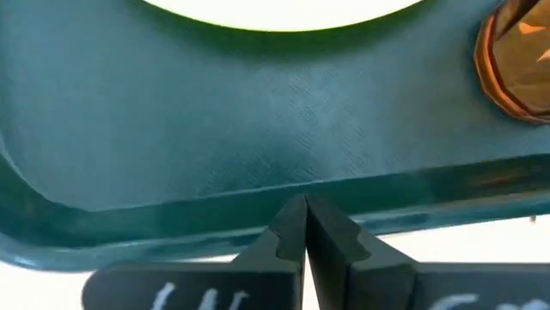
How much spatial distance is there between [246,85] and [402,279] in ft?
0.342

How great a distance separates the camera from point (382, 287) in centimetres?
4.3

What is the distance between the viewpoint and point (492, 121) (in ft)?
0.407

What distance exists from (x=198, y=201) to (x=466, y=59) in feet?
0.449

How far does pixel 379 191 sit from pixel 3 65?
177 mm

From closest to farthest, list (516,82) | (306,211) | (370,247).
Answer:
1. (370,247)
2. (306,211)
3. (516,82)

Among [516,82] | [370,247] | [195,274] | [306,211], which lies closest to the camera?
[195,274]

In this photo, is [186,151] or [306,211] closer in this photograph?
[306,211]

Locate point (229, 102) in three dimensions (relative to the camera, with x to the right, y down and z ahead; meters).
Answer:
(-0.021, -0.024, 0.124)

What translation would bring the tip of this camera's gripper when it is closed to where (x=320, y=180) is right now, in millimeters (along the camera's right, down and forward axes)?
(9, -8, 15)

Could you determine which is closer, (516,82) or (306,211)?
(306,211)

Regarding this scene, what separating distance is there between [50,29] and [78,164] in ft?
0.205

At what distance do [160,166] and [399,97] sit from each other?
112 millimetres

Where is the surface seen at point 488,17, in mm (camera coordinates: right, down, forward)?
(94, -61, 121)

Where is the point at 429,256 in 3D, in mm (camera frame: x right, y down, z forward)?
(69, 45, 125)

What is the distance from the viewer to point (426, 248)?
12.5 cm

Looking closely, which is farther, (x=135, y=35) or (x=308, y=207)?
(x=135, y=35)

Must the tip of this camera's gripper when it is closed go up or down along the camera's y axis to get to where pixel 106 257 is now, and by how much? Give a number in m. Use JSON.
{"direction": "down", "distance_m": 0.023}

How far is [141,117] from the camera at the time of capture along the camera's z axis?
0.407ft

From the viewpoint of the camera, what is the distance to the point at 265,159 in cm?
12.4

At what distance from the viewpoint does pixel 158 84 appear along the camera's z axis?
0.124 metres

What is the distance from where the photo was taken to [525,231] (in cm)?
12.4

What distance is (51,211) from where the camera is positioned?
0.401 feet

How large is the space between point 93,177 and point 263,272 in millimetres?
121

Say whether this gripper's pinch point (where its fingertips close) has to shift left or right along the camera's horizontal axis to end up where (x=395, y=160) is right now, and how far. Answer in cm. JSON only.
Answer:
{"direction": "right", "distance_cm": 4.3}

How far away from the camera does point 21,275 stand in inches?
4.92

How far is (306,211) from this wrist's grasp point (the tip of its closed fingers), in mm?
21
